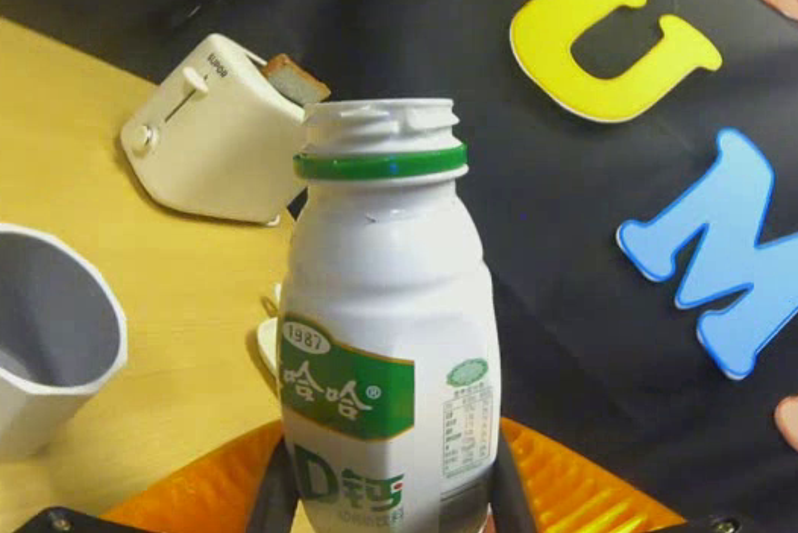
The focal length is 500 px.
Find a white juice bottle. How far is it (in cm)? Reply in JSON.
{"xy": [390, 333], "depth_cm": 9.9}
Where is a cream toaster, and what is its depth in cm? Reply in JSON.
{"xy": [211, 128], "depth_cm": 47.9}
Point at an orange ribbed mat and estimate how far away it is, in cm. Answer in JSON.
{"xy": [587, 497], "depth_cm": 9.6}
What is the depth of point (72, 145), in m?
0.501
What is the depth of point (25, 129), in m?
0.437
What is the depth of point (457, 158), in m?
0.107
